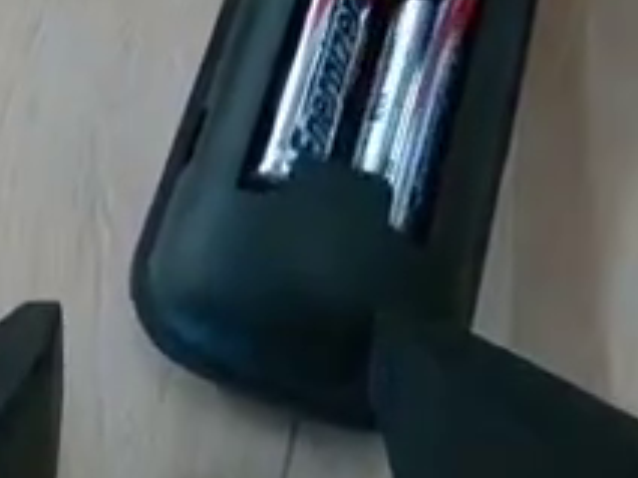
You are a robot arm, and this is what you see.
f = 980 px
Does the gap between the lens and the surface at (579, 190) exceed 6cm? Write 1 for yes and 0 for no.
1

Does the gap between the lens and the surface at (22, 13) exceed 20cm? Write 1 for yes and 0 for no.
0

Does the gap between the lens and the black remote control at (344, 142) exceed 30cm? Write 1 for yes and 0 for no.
0

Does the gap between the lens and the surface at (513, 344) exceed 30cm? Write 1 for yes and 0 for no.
0

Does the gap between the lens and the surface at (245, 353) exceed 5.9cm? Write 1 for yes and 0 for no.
1

